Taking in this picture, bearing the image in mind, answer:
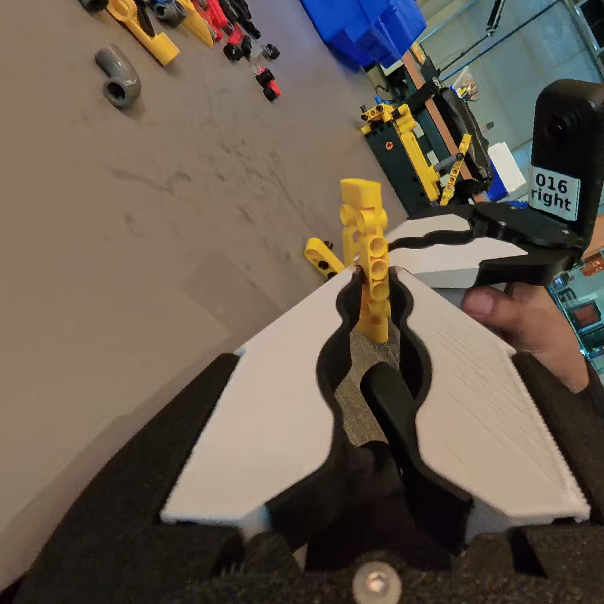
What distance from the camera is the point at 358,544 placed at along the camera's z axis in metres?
0.204

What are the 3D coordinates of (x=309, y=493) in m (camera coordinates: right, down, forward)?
(0.002, 0.031, 0.068)

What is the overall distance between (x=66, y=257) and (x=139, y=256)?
0.019 meters

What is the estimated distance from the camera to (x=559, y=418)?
0.071 m

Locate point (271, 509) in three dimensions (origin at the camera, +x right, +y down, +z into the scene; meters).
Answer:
(-0.004, 0.032, 0.066)

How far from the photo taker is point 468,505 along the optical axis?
0.061m

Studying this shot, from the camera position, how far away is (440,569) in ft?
0.576

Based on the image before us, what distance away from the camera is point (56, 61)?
0.450 feet

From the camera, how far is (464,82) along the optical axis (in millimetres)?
2358

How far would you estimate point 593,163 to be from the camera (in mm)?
229

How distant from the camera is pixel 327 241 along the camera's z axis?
0.231 metres

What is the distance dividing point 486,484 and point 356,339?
171mm

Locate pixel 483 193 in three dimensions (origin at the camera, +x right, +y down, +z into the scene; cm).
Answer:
(72.5, -42.1, 159.3)

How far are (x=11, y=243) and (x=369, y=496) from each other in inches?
10.41

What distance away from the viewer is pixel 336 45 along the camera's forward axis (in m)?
0.490
